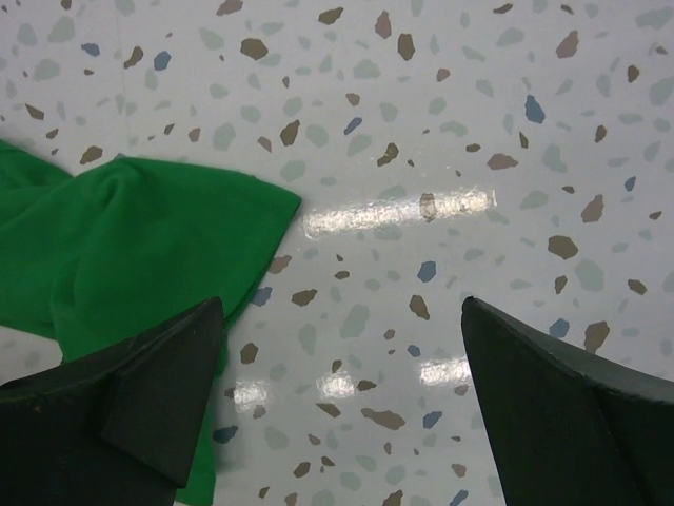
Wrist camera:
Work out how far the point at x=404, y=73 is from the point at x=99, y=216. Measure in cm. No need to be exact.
around 24 centimetres

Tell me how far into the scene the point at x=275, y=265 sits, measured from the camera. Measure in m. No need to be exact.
around 0.30 metres

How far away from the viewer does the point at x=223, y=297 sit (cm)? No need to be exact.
around 30 centimetres

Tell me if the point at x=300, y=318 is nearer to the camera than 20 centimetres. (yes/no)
no

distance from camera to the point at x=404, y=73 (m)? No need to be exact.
around 0.30 metres

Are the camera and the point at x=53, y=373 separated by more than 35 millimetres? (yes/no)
yes

